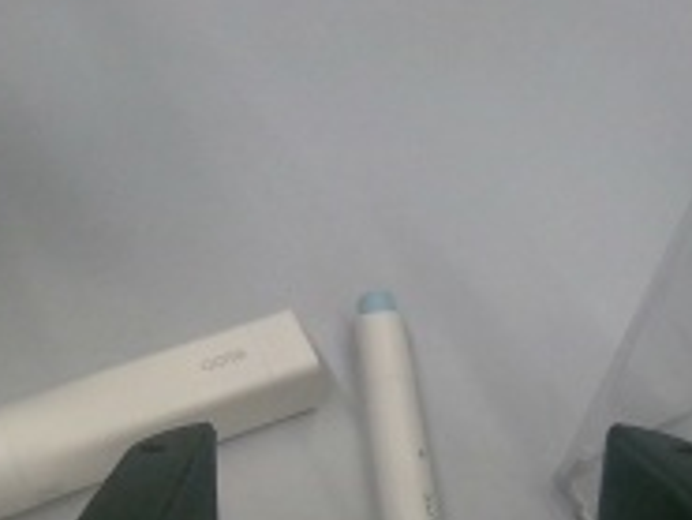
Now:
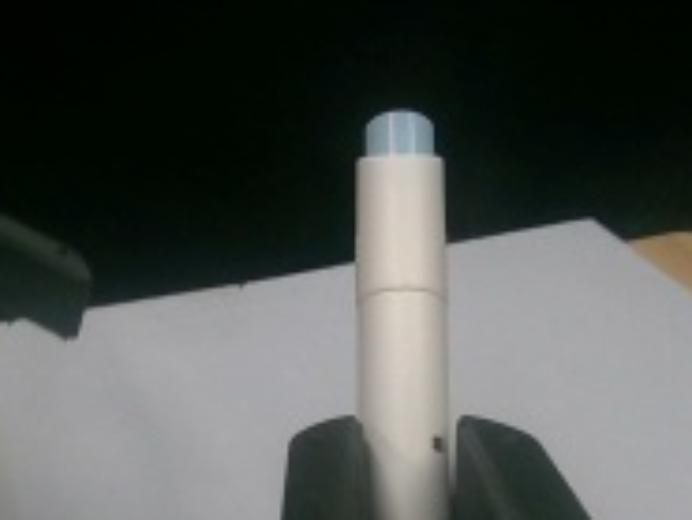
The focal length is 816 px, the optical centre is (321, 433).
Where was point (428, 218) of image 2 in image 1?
moved
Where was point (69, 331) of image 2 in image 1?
out of view
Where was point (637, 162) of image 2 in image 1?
out of view
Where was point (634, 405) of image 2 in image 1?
out of view
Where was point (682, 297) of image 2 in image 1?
out of view
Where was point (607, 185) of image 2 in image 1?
out of view
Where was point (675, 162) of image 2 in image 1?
out of view
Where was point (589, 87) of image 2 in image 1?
out of view
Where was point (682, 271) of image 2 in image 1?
out of view
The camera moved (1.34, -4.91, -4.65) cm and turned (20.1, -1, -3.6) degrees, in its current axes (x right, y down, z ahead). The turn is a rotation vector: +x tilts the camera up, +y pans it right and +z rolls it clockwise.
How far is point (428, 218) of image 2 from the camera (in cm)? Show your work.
Match in image 1: it moved, so can't triangulate
Estimated depth ≈ 9.3 cm
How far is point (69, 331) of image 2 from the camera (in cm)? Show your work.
Match in image 1: out of view, so can't triangulate
Estimated depth ≈ 23.0 cm
